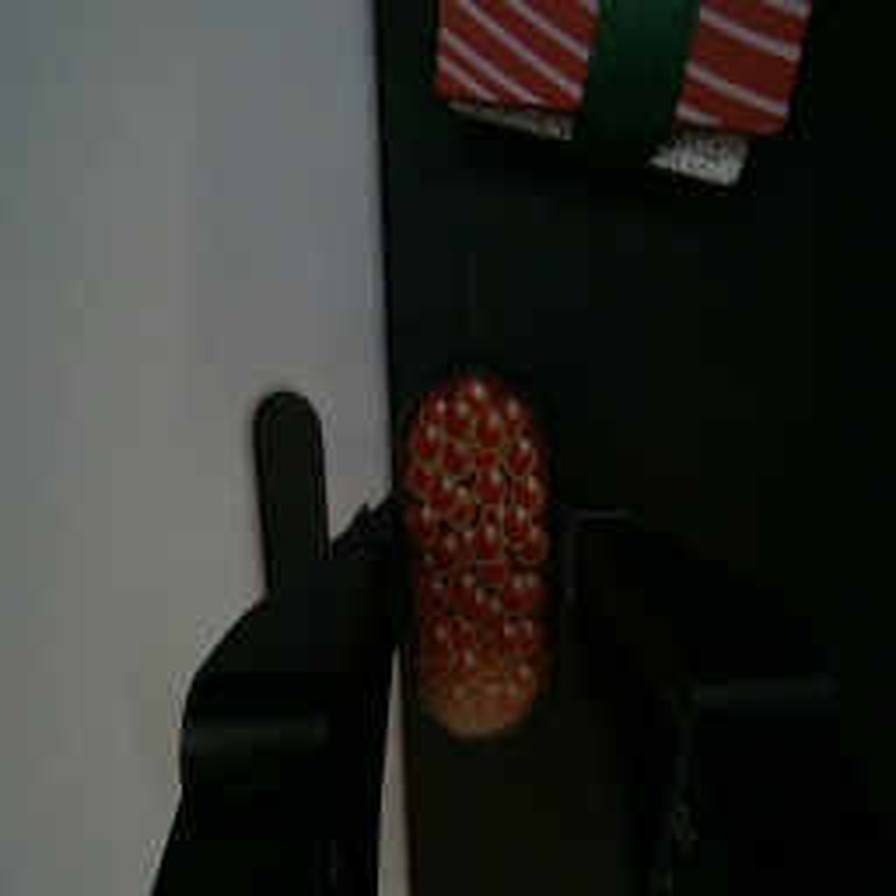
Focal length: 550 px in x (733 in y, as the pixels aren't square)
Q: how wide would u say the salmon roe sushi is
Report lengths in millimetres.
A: Roughly 32mm.
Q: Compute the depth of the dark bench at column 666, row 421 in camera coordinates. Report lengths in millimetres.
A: That's 172mm.
